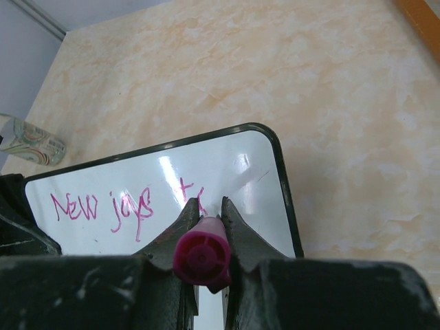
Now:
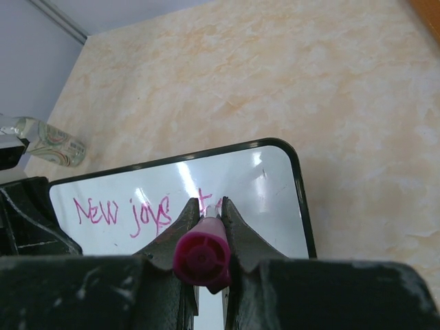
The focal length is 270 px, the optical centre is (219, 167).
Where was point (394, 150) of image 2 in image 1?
[375, 137]
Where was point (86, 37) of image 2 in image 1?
[65, 33]
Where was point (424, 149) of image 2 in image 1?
[404, 135]
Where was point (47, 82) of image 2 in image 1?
[24, 79]
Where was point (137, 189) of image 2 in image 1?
[117, 181]
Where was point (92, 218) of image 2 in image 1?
[71, 214]
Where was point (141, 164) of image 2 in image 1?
[121, 155]
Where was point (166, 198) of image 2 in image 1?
[147, 189]
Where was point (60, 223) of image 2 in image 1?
[37, 221]
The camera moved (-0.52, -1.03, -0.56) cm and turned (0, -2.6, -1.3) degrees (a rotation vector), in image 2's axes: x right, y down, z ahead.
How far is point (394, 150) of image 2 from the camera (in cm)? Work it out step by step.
Match in image 1: (375, 137)
Lens distortion: small
With the camera's turn undone = (375, 137) rotated by (0, 2.6, 1.3) degrees = (392, 140)
Shift in y = 140 - 150 = -10 px
Pixels from centre = 140 - 167 = -27 px
Depth = (focal length * move down - pixels from centre * move ahead) / shift = (270 * (-1.03) - (-27) * (-0.56)) / (-10) = (-278.1 - 15.12) / (-10) = -293.22 / (-10) = 29.3 cm
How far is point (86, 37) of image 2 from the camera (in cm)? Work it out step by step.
Match in image 1: (65, 33)
Lens distortion: small
With the camera's turn undone = (65, 33) rotated by (0, 2.6, 1.3) degrees = (84, 33)
Shift in y = 33 - 37 = -4 px, too small to triangulate
Depth: about 79.9 cm
